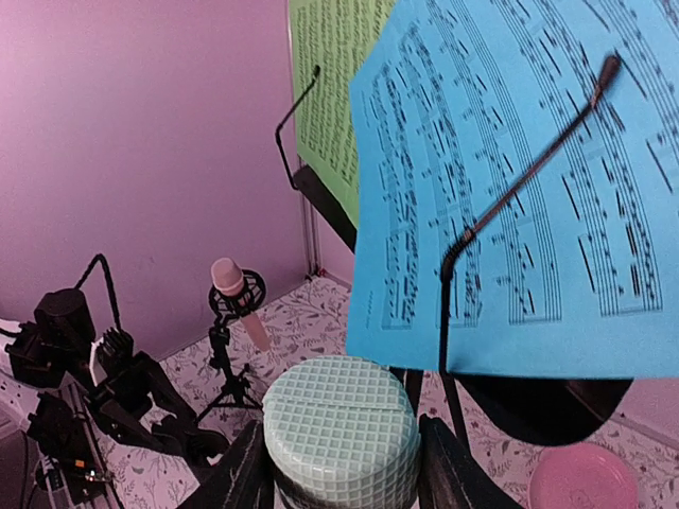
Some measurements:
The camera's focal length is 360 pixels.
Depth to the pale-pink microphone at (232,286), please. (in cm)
53.6 cm

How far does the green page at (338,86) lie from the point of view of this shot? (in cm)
29.9 cm

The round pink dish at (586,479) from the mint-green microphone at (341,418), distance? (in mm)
607 mm

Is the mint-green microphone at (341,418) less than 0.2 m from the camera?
yes

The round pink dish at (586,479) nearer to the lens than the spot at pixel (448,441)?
no

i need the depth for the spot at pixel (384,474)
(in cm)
6.9 cm

